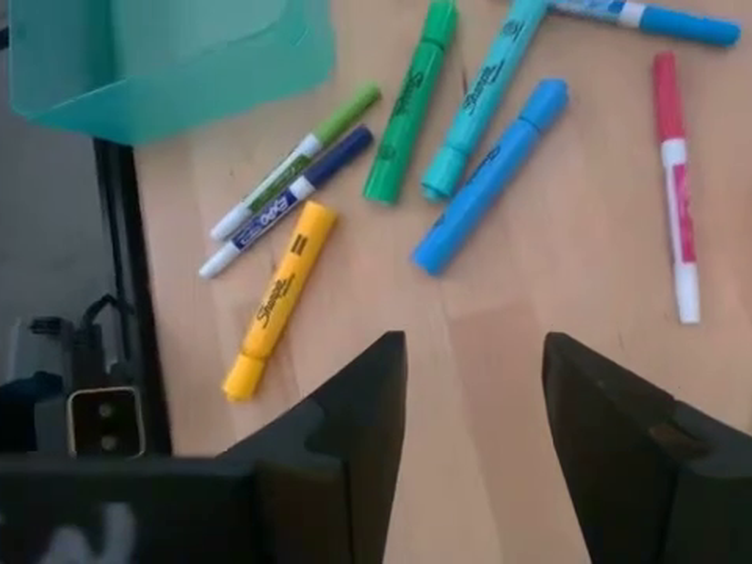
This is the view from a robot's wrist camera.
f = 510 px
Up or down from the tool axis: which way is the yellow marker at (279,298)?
Down
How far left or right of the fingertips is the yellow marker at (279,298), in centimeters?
Left by 9.6 centimeters
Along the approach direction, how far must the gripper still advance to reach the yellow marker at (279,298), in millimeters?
170 millimeters
